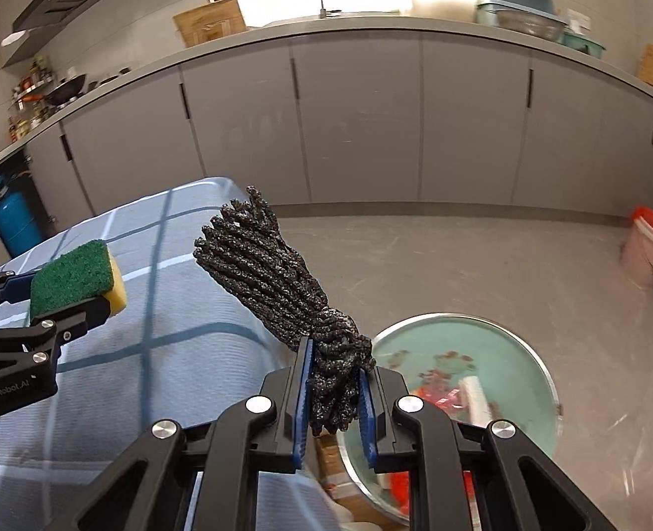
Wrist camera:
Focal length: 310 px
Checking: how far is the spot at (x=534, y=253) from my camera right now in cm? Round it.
97 centimeters

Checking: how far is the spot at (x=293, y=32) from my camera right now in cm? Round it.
78 centimeters

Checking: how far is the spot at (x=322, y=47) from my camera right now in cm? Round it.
81 centimeters

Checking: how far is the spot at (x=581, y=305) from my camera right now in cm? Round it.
76 centimeters

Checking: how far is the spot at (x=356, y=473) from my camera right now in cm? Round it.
22 centimeters

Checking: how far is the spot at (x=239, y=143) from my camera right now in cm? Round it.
107 centimeters

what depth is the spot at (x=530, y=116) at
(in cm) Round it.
84 centimeters

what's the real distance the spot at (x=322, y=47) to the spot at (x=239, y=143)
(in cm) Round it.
47 centimeters

